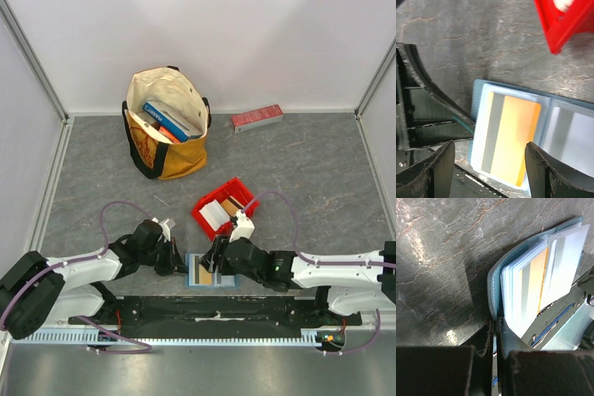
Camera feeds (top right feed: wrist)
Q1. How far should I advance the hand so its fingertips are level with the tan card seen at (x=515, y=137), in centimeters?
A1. 2.9 cm or so.

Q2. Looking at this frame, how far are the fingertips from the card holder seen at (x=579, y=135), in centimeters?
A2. 7.4 cm.

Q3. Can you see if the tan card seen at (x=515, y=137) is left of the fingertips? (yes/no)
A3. no

